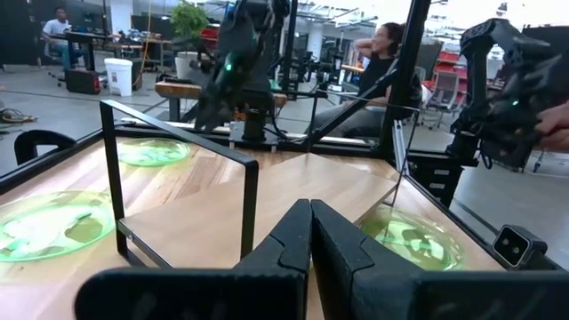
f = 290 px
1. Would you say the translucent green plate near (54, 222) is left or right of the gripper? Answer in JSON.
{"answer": "left"}
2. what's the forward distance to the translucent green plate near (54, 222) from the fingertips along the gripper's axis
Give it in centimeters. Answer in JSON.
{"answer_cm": 23.6}
